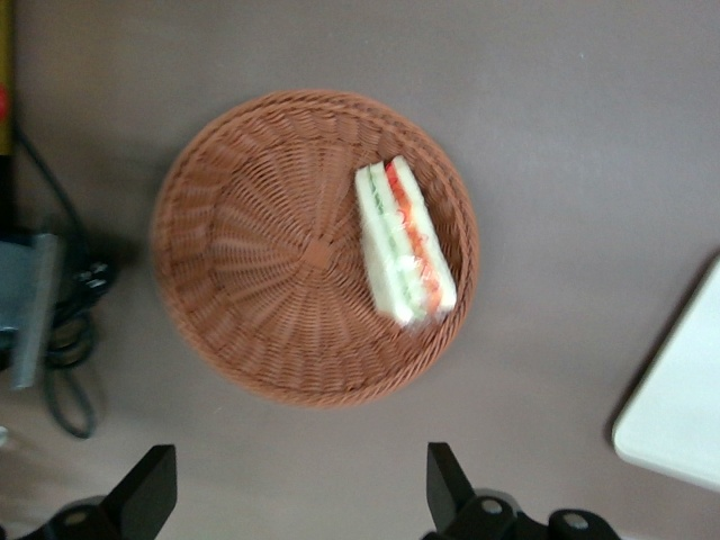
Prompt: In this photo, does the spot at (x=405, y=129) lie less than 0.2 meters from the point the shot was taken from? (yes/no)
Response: no

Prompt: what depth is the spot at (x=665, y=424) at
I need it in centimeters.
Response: 48.9 centimeters

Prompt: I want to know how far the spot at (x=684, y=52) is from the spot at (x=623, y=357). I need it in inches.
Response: 11.7 inches

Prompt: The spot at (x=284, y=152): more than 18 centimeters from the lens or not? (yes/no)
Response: yes

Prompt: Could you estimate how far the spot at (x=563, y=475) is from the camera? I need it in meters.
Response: 0.514 meters

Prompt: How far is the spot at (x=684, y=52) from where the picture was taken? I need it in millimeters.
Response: 383 millimeters

